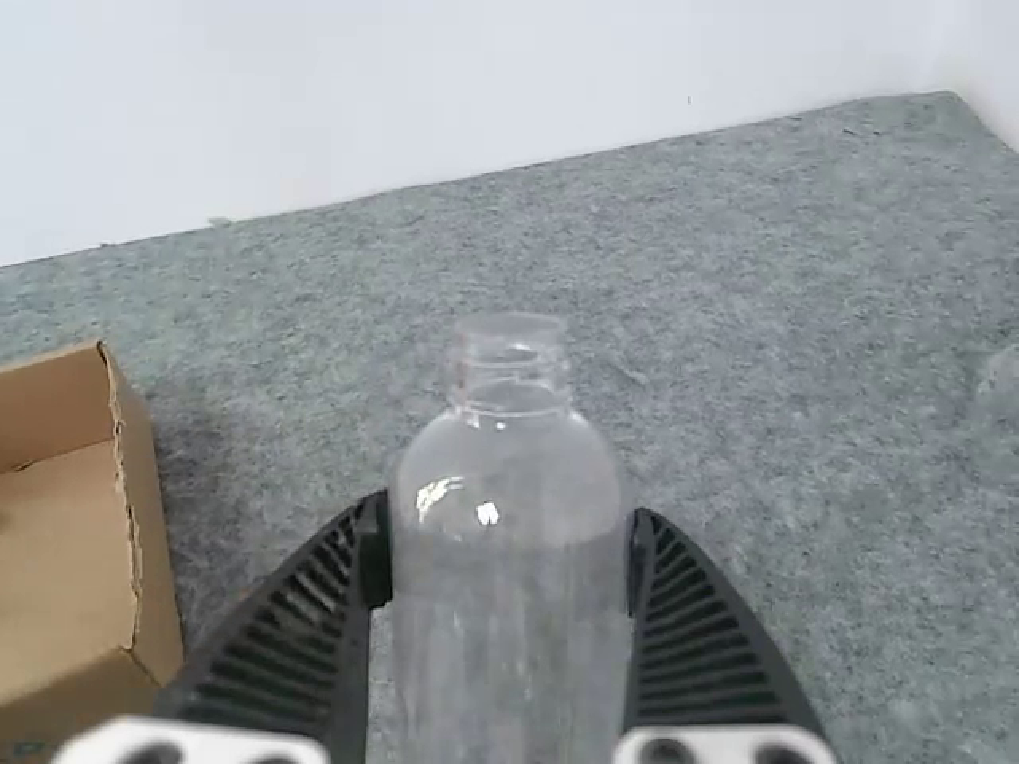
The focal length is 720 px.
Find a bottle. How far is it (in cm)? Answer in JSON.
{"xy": [511, 624], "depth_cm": 13.0}
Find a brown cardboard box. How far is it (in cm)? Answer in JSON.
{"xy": [89, 627], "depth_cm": 27.2}
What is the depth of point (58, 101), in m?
0.40
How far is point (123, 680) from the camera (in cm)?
22.0
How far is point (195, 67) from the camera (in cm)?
41.4
